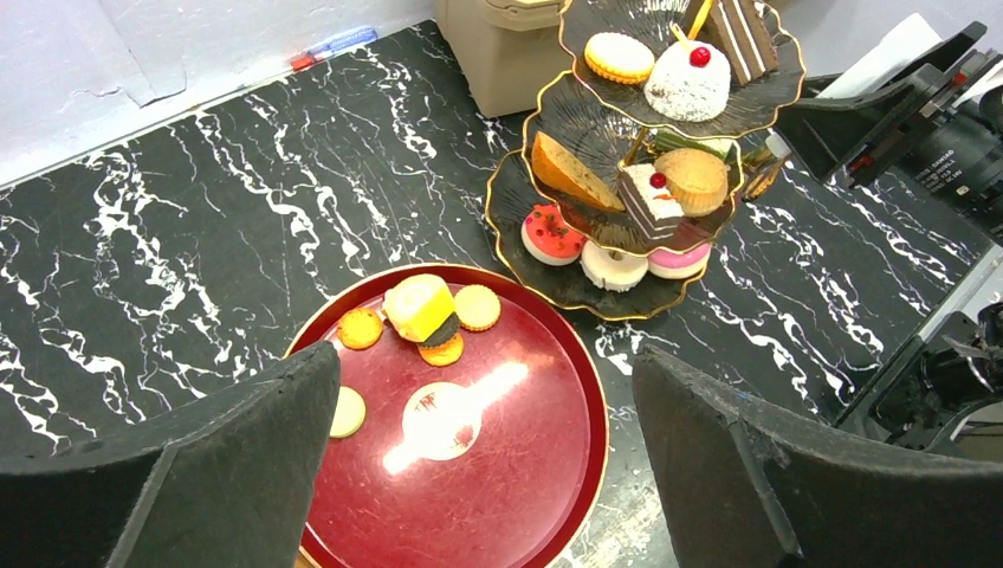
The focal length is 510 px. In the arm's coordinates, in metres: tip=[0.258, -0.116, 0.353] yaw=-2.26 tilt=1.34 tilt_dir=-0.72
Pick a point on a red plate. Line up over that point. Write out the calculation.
Red plate: at (461, 482)
Where the gripper would land: (432, 479)
Error right in the image ≈ 0.025 m
Error up in the image ≈ -0.001 m
Image right, in the arm's axes = (cos(yaw), sin(yaw)) = (cos(-2.26), sin(-2.26)) = (-0.636, -0.772)
Image up, in the arm's axes = (-sin(yaw), cos(yaw)) = (0.772, -0.636)
Move = error right × image right + error up × image up = 0.025 × (-0.636, -0.772) + (-0.001) × (0.772, -0.636) = (-0.017, -0.019) m
Target = tip + move = (0.258, -0.116) + (-0.017, -0.019) = (0.241, -0.135) m
Length of the move = √((-0.017)² + (-0.019)²) = 0.025 m
Lined up already (within 0.02 m)? 0.025 ≥ 0.02, so no
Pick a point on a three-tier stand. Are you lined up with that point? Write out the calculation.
Three-tier stand: at (600, 135)
Where the gripper would land: (432, 479)
Error right in the image ≈ 0.129 m
Error up in the image ≈ 0.277 m
Image right, in the arm's axes = (cos(yaw), sin(yaw)) = (cos(-2.26), sin(-2.26)) = (-0.636, -0.772)
Image up, in the arm's axes = (-sin(yaw), cos(yaw)) = (0.772, -0.636)
Move = error right × image right + error up × image up = 0.129 × (-0.636, -0.772) + 0.277 × (0.772, -0.636) = (0.132, -0.276) m
Target = tip + move = (0.258, -0.116) + (0.132, -0.276) = (0.390, -0.392) m
Length of the move = √(0.132² + (-0.276)²) = 0.306 m
Lined up (within 0.02 m)? 0.306 ≥ 0.02, so no
